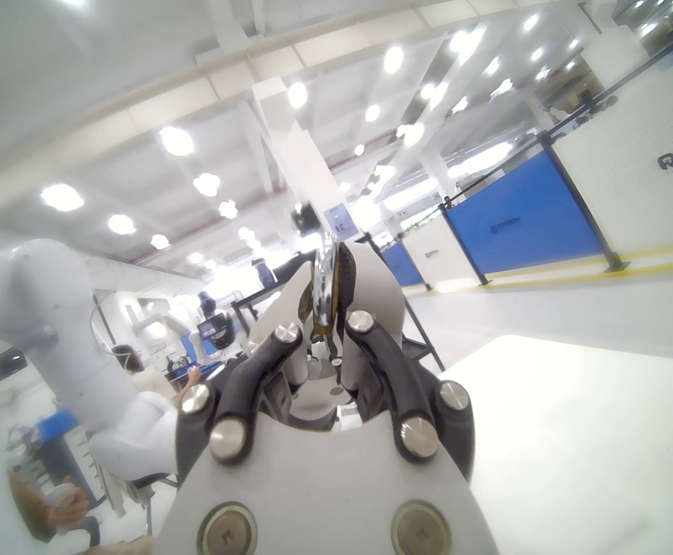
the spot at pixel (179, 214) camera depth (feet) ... 15.3
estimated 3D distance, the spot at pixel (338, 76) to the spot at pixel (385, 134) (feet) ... 6.4
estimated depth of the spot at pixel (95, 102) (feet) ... 8.3
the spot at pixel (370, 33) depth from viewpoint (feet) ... 9.9
